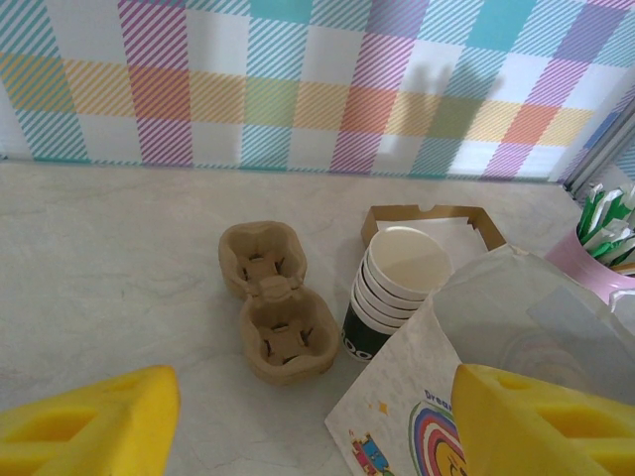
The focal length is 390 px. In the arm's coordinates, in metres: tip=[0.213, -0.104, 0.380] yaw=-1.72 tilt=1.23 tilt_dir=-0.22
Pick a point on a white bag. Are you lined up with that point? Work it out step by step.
White bag: at (392, 427)
Spot straight below the gripper: below the image
Gap right in the image ≈ 0.105 m
Gap up in the image ≈ 0.066 m
Image right, in the arm's axes = (cos(yaw), sin(yaw)) = (cos(-1.72), sin(-1.72)) = (-0.149, -0.989)
Image up, in the arm's axes = (-sin(yaw), cos(yaw)) = (0.989, -0.149)
Move = gap right × image right + gap up × image up = 0.105 × (-0.149, -0.989) + 0.066 × (0.989, -0.149) = (0.050, -0.114) m
Target = tip + move = (0.213, -0.104) + (0.050, -0.114) = (0.263, -0.218) m
Distance to move = √(0.050² + (-0.114)²) = 0.124 m
Lined up (within 0.02 m)? 0.124 ≥ 0.02, so no
